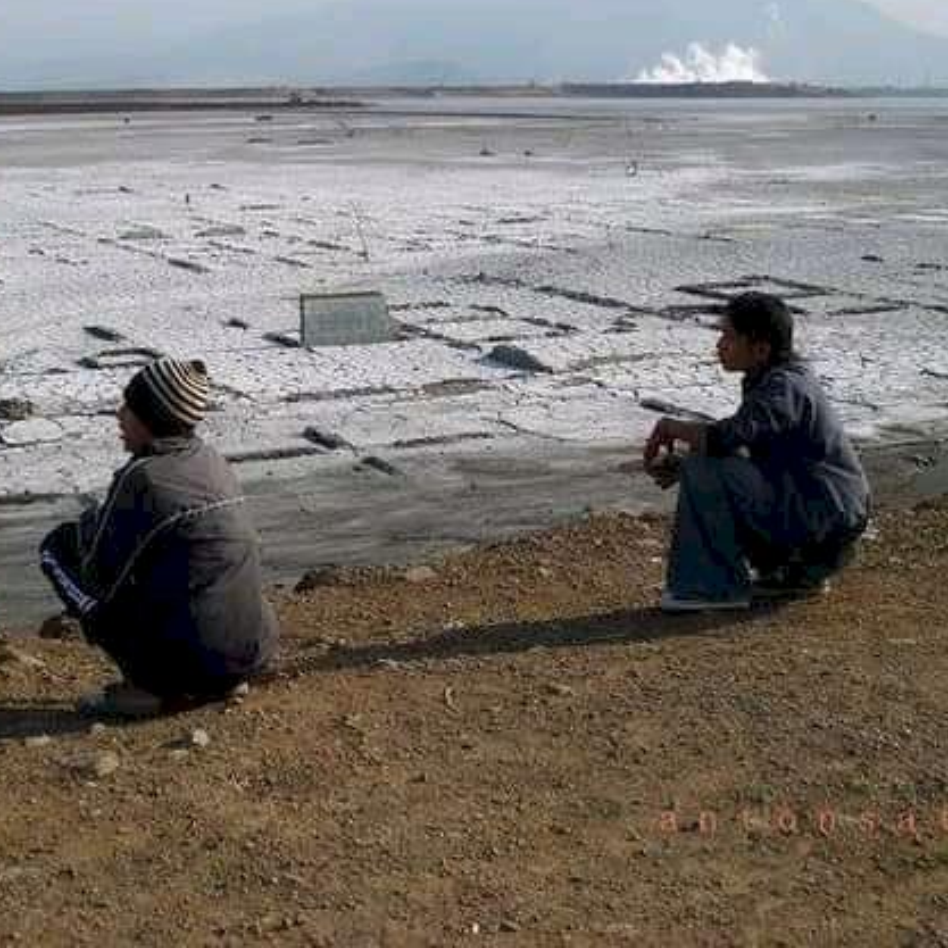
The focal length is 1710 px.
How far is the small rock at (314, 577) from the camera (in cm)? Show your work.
Edge pixels: (294, 584), (341, 574)
True size ≈ 20.9 cm
Size in pixels = √((341 − 294)² + (584 − 574)²) = 48 px
Depth = focal length × true size ÷ size in pixels = 1710 × 20.9 ÷ 48 = 744.6 cm
